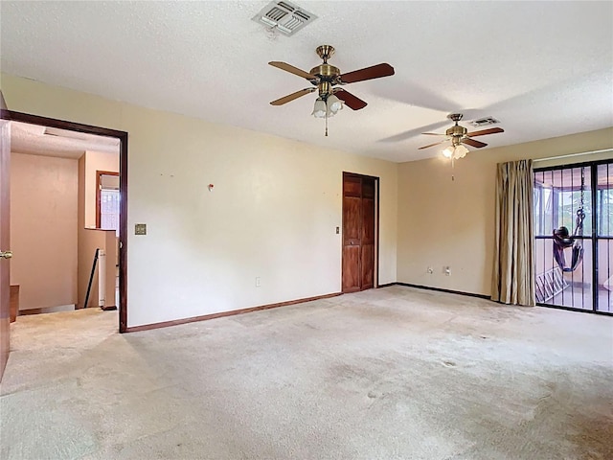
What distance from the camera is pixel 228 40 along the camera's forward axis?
2482mm

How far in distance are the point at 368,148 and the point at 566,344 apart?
3.76m

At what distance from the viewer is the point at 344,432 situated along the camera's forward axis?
2.01 meters

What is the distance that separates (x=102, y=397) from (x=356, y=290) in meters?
4.60

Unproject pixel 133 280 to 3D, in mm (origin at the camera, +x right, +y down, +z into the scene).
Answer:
(-1906, 554, 3891)

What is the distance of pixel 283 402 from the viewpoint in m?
2.36

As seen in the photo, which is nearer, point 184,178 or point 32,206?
point 184,178

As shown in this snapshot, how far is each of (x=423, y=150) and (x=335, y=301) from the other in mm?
2937

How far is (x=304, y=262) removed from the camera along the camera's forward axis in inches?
217

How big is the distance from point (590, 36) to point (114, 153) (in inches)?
251

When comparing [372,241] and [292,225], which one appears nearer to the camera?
[292,225]

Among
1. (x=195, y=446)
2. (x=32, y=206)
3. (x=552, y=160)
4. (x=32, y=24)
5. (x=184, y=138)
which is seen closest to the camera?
(x=195, y=446)

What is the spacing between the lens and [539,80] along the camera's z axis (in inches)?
124

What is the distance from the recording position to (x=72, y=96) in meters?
3.47

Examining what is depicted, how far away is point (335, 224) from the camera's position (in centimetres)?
600

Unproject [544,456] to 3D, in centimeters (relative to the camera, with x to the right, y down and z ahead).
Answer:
(123, 117, 182)

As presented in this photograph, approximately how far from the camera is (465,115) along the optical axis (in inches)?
163

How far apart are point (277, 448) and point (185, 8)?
8.41 feet

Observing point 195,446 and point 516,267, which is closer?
point 195,446

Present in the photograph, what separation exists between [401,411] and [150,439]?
4.90 ft

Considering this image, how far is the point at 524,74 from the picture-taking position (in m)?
3.03

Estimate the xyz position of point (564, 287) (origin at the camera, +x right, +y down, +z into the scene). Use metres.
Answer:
(3.82, 0.86, 5.23)

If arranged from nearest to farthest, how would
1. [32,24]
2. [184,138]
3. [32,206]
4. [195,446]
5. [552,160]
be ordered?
[195,446], [32,24], [184,138], [552,160], [32,206]
